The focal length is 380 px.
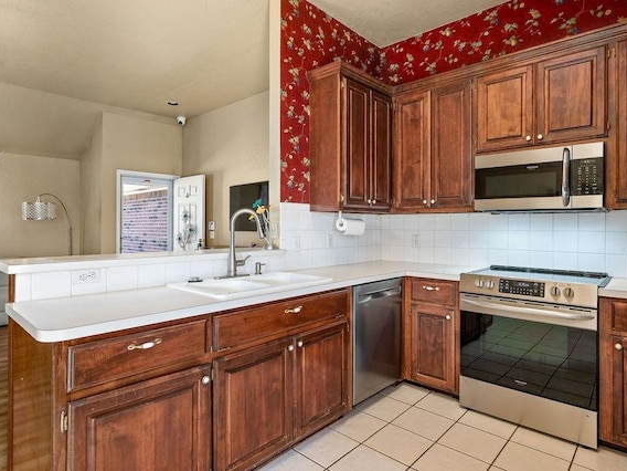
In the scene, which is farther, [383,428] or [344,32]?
[344,32]

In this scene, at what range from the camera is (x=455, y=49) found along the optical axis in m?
3.19

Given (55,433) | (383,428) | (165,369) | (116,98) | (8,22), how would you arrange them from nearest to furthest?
(55,433) < (165,369) < (383,428) < (8,22) < (116,98)

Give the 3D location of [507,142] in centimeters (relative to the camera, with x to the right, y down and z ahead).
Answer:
(132, -64, 257)

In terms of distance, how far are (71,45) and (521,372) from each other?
468cm

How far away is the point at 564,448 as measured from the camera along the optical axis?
6.87 ft

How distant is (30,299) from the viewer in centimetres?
164

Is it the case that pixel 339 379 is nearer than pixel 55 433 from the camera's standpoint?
No

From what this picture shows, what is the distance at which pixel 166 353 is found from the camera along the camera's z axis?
149 cm

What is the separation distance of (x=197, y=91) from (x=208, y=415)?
4293 mm

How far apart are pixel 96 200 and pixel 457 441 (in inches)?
216

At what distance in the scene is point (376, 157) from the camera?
302 cm

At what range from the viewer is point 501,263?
2.94m

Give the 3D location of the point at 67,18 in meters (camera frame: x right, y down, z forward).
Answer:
(-2.07, -1.83, 3.19)

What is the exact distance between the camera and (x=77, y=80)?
14.6ft

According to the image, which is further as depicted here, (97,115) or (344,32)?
(97,115)

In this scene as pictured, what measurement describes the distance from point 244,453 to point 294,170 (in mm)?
1849

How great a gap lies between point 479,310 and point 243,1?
286 centimetres

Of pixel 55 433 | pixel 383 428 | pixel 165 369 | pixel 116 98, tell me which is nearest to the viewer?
pixel 55 433

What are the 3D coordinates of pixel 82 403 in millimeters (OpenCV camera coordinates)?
(-776, 562, 1269)

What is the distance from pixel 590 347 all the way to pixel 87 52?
15.8 feet

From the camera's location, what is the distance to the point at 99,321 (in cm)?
131

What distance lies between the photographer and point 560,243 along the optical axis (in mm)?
2674
